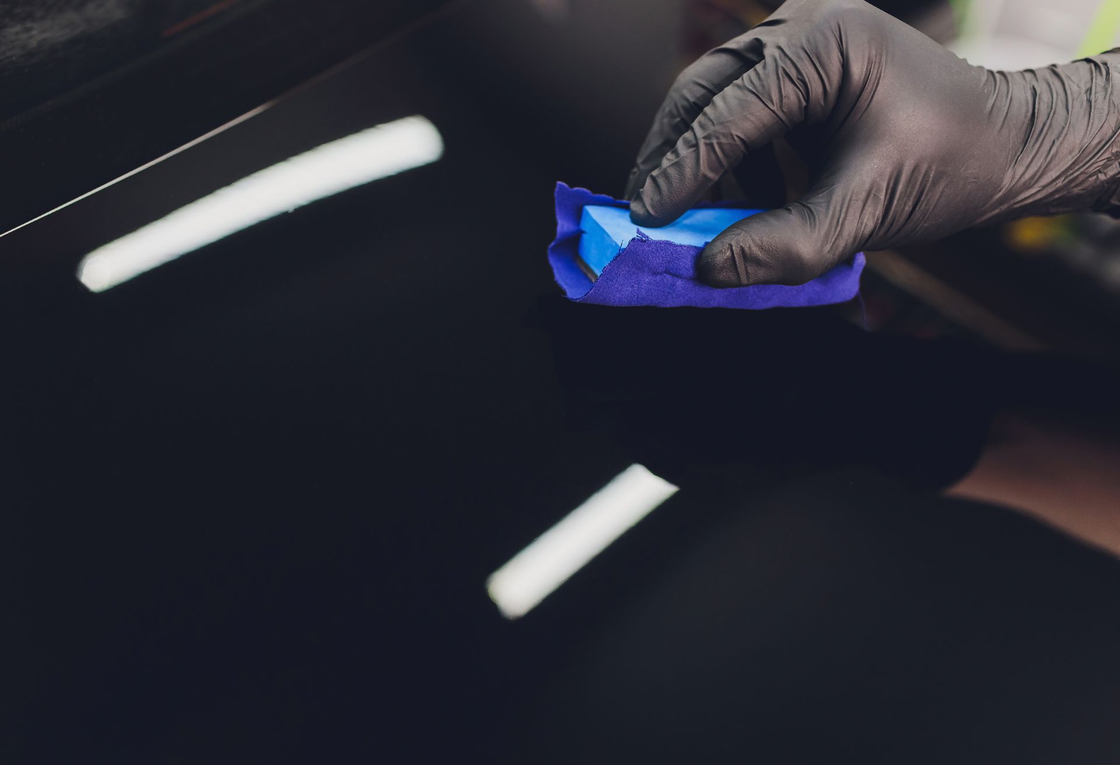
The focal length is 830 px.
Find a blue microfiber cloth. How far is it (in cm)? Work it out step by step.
Position in the image: (665, 261)
Edge pixels: (553, 241), (856, 292)
Apparent size = sqrt((856 - 553)^2 + (292 - 241)^2) = 307 px
Actual size: about 11.0 cm
Depth = focal length * actual size / apparent size = 830 * 11.0 / 307 = 29.7 cm
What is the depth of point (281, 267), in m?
0.30
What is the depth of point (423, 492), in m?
0.25
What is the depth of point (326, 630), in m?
0.23
